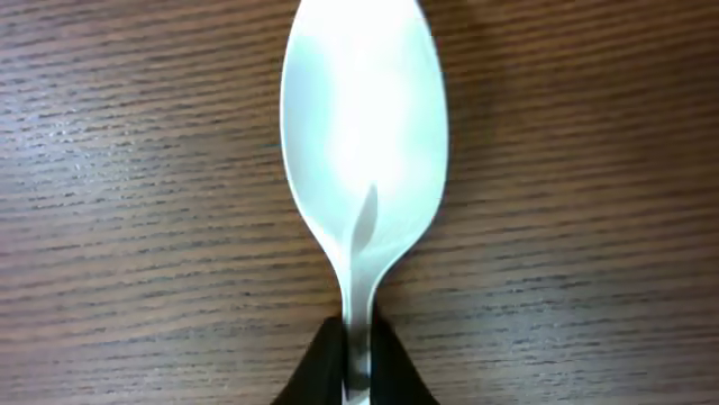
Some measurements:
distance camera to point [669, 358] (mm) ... 98
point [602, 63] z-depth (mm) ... 84
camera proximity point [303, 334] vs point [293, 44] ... point [293, 44]
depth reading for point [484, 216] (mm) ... 91
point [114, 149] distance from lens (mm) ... 89
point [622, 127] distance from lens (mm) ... 87
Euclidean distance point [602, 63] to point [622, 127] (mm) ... 16
